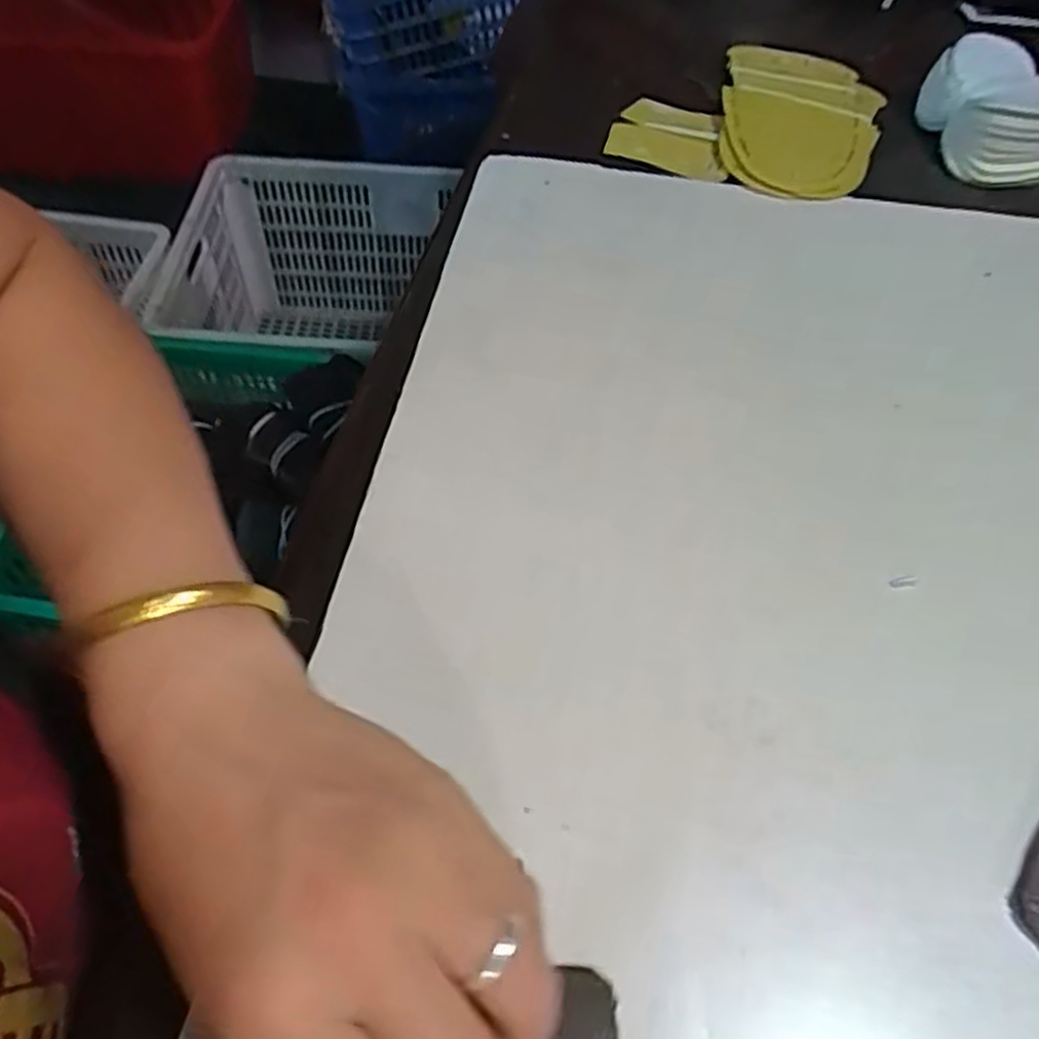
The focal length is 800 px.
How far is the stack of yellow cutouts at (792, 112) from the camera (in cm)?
53.9
